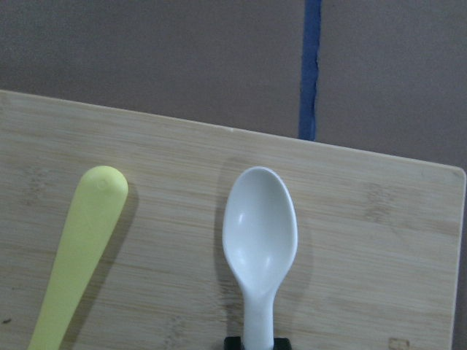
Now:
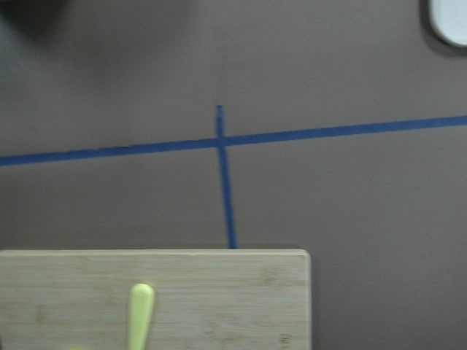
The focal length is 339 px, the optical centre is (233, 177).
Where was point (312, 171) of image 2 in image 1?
out of view
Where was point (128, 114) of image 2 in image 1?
out of view
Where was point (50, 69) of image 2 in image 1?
out of view
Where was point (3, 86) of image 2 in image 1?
out of view
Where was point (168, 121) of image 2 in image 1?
out of view
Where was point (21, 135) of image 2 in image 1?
out of view
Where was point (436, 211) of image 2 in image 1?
out of view
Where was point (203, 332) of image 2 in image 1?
[223, 306]
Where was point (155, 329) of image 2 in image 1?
[116, 279]
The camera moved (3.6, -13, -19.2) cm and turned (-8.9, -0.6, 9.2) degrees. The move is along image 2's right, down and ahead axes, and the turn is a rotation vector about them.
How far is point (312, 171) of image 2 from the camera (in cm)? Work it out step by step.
Match in image 1: out of view, so can't triangulate
Depth by eye ≈ 36.3 cm
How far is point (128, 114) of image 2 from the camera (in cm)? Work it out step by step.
Match in image 1: out of view, so can't triangulate
Depth by eye ≈ 35.6 cm
